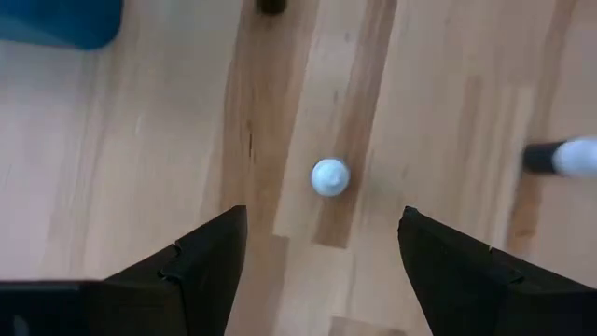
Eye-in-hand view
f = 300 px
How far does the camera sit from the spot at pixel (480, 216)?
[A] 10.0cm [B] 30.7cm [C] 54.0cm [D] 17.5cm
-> [D]
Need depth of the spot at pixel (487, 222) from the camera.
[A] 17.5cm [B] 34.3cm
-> [A]
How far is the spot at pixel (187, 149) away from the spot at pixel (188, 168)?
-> 1.1cm
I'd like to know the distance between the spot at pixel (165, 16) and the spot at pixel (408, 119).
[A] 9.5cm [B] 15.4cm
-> [B]
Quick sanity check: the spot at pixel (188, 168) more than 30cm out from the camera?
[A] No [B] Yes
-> [A]
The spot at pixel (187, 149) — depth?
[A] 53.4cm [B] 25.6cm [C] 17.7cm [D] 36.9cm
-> [C]
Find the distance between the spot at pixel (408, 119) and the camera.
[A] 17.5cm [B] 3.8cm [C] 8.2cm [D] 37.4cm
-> [A]
